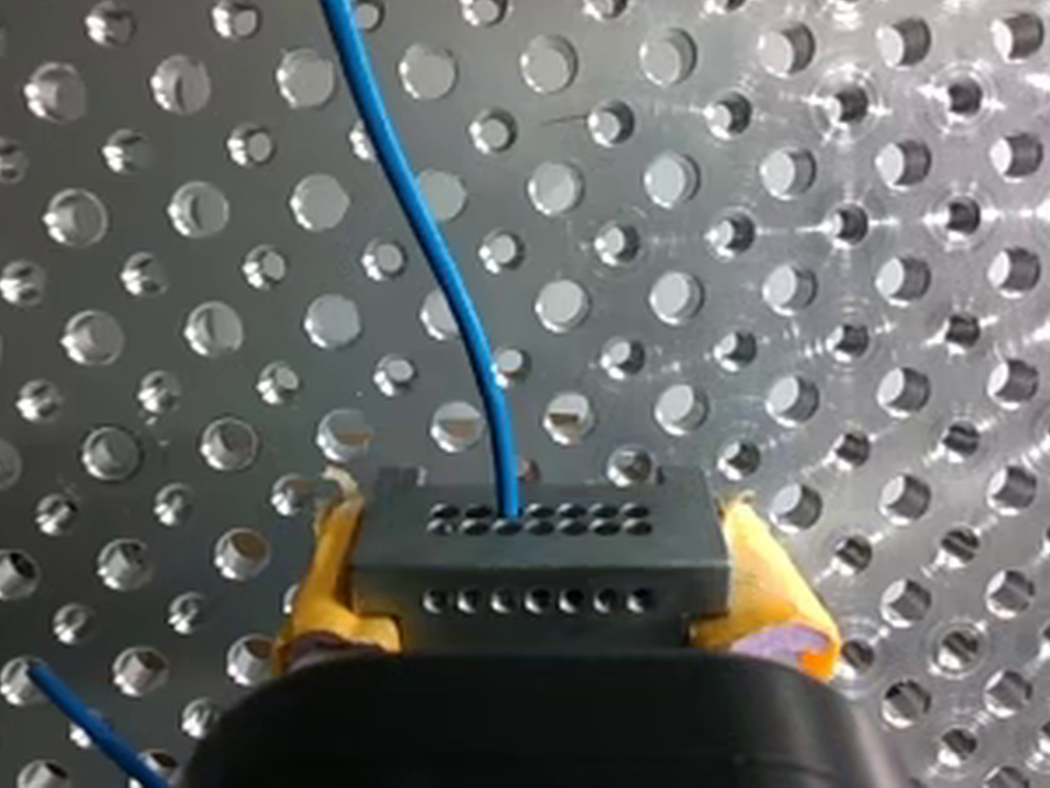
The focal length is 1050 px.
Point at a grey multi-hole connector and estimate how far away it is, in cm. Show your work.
Pixel: (586, 576)
Edges: (351, 560), (726, 560)
Apparent size = 726 − 351 = 375 px
Real size ≈ 4.1 cm
Distance from the camera = focal length × real size / apparent size = 1050 × 4.1 / 375 = 11.5 cm
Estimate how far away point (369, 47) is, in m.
0.173
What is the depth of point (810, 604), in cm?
11.8
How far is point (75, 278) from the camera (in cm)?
17.7
